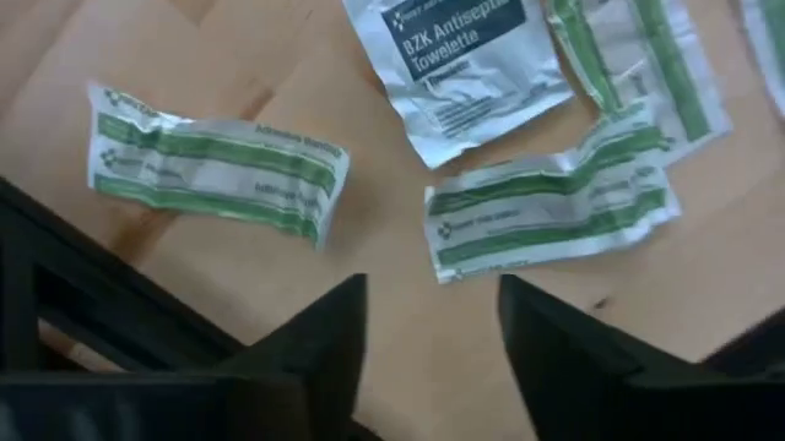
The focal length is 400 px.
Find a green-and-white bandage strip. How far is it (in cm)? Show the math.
Location: (241, 170)
Edges: (91, 137), (337, 198)
Span in pixels = sqrt((337 - 91)^2 + (198 - 137)^2) = 253 px
Real span ≈ 7.7 cm
Distance = focal length * real span / span in pixels = 400 * 7.7 / 253 = 12.2 cm
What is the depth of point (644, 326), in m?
0.144
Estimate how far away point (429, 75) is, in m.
0.108
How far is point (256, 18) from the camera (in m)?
0.108
